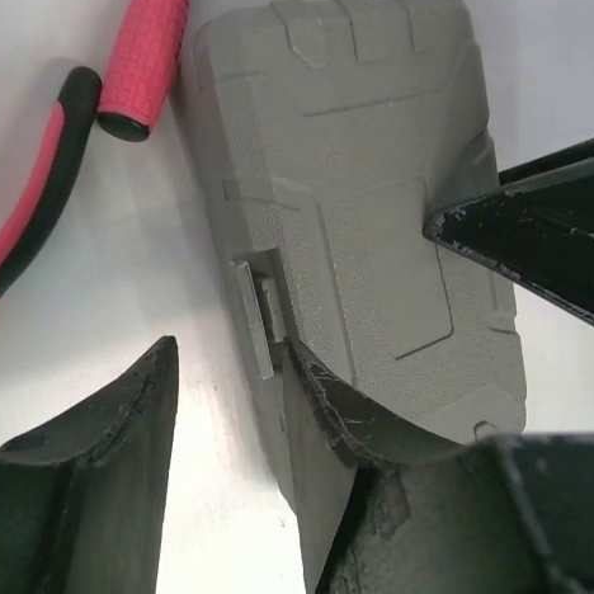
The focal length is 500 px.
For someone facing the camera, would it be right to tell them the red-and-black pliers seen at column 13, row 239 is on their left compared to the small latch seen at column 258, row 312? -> no
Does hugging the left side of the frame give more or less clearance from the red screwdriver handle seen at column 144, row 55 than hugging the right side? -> less
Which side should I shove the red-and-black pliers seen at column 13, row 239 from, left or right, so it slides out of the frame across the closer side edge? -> right
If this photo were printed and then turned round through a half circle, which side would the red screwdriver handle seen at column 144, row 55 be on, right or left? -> right
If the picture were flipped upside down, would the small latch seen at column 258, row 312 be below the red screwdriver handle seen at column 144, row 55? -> no
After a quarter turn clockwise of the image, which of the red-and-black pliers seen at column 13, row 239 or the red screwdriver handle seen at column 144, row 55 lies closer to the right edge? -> the red screwdriver handle
